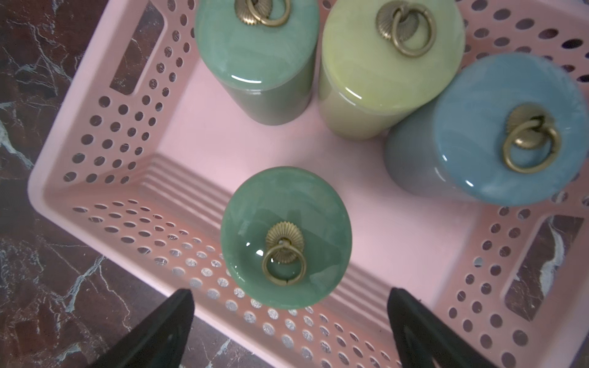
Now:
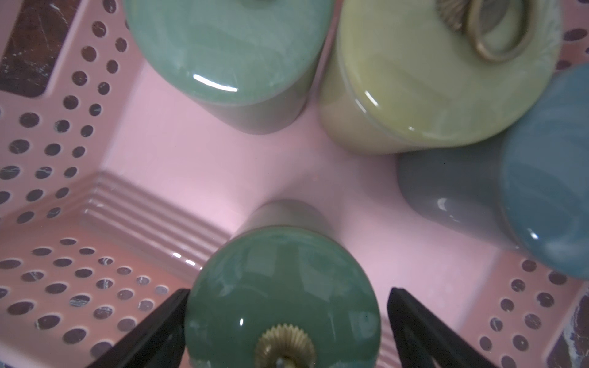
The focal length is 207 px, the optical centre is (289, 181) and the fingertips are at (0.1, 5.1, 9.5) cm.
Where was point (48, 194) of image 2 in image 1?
[124, 165]
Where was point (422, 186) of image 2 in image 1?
[400, 163]
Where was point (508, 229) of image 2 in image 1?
[453, 180]
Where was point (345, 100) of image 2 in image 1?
[333, 94]
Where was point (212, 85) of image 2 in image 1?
[242, 80]
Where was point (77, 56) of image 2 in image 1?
[154, 69]
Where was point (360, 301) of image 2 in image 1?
[339, 220]
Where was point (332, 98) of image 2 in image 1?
[325, 95]
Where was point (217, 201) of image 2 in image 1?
[240, 175]
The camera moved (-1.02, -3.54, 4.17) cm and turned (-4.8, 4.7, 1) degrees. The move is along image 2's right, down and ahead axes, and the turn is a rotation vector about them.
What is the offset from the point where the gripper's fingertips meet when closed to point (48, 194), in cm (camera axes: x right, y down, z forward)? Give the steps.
Same point in image 1: (124, 165)
Lens distortion: small
With the camera's turn undone = (124, 165) rotated by (4.8, -4.7, -1) degrees = (92, 149)
Disparity in y = 149 - 194 = -45 px
Pixels from centre = 149 - 181 = -32 px
Depth = (focal length * move down - pixels from centre * move ahead) / disparity = (207 * (-3.54) - (-32) * 4.17) / (-45) = (-732.78 - (-133.44)) / (-45) = -599.34 / (-45) = 13.3 cm
Right of the camera = (x - centre x) * depth / focal length = (48 - 289) * 13.3 / 207 = -15.5 cm
Down from the camera = (y - centre y) * depth / focal length = (194 - 181) * 13.3 / 207 = 0.8 cm
From the fingertips = (right, down, depth) - fingertips = (-15.5, 0.8, 13.3) - (0.1, 5.1, 9.5) = (-15.6, -4.3, 3.8) cm
Between the fingers? no
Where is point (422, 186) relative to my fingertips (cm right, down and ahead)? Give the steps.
Same point in image 1: (400, 163)
Lens distortion: small
With the camera's turn undone = (400, 163) rotated by (4.8, -4.7, -1) degrees = (380, 145)
Disparity in x = 380 - 422 = -42 px
Pixels from centre = 380 - 289 = 91 px
Depth = (focal length * move right - pixels from centre * move ahead) / disparity = (207 * (-1.02) - 91 * 4.17) / (-42) = (-211.14 - 379.47) / (-42) = -590.61 / (-42) = 14.1 cm
Right of the camera = (x - centre x) * depth / focal length = (422 - 289) * 14.1 / 207 = 9.1 cm
Down from the camera = (y - centre y) * depth / focal length = (186 - 181) * 14.1 / 207 = 0.3 cm
From the fingertips = (right, down, depth) - fingertips = (9.1, 0.3, 14.1) - (0.1, 5.1, 9.5) = (9.0, -4.8, 4.6) cm
Between the fingers? no
